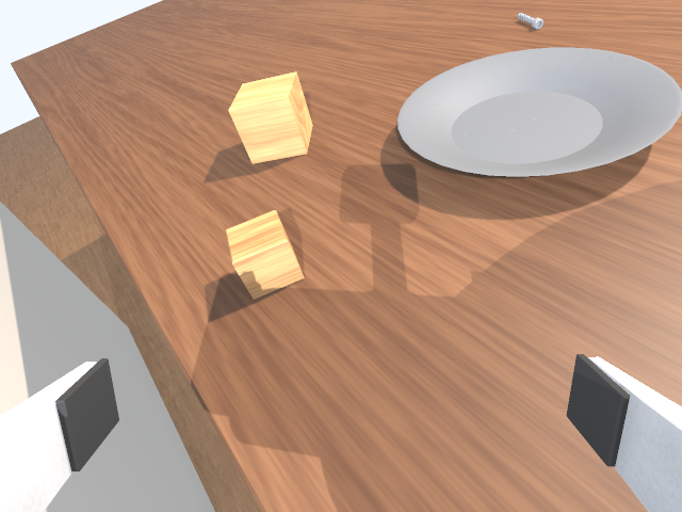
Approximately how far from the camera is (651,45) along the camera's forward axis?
339 mm

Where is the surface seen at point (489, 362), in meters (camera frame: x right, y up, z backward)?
(0.065, -0.046, -0.180)

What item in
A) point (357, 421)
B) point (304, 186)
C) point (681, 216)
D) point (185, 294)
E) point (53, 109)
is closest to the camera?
point (357, 421)

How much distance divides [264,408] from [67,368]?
762 millimetres

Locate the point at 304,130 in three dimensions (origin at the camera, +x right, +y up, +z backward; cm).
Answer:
(-3.1, 10.6, -34.7)

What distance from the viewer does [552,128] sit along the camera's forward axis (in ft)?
0.930

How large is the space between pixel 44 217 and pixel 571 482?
2775 millimetres

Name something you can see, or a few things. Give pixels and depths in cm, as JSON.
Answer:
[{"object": "cube", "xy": [263, 254], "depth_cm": 22.2}, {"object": "bolt", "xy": [534, 22], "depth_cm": 41.0}, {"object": "plate", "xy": [540, 112], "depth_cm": 30.0}]

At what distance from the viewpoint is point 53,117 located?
590mm

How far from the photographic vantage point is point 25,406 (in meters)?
0.075

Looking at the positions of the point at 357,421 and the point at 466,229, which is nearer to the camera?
the point at 357,421

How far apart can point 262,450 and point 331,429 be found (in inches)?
1.23

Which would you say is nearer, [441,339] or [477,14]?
[441,339]

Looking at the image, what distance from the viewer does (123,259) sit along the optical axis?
301 millimetres

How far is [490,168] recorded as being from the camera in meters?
0.253

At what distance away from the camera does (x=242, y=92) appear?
34.3 cm

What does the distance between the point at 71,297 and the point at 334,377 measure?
1.173 metres

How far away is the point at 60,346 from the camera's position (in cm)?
80.9
